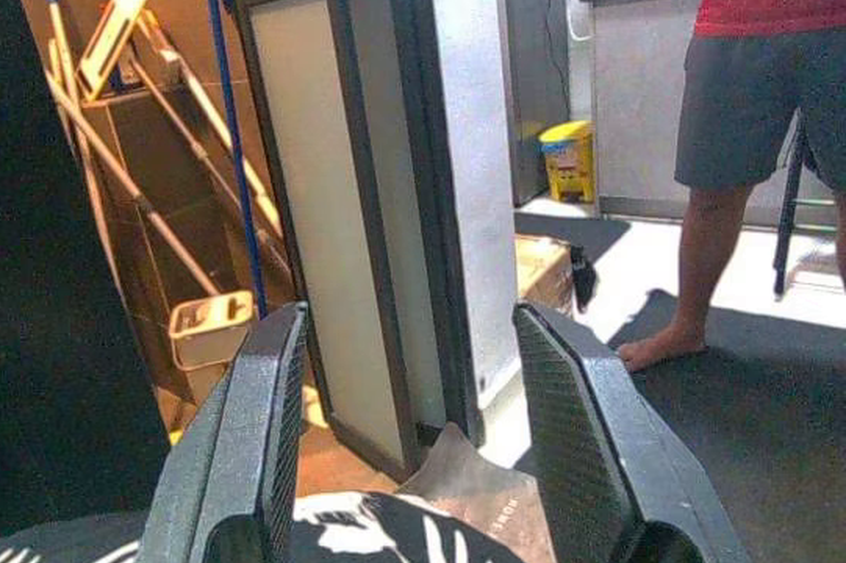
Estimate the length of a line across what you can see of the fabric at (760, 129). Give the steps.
True span ≈ 24.8 cm
Edges: (760, 38), (760, 180)
Span in the image = 180 - 38 = 142 px
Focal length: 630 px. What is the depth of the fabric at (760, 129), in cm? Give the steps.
Depth = focal length * true span / span in the image = 630 * 24.8 / 142 = 110.0 cm
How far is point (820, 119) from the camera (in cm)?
103.2
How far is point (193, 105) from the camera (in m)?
1.349
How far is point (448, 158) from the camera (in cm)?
103.1
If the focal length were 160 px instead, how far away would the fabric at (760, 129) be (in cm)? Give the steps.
Depth = focal length * true span / span in the image = 160 * 24.8 / 142 = 27.9 cm
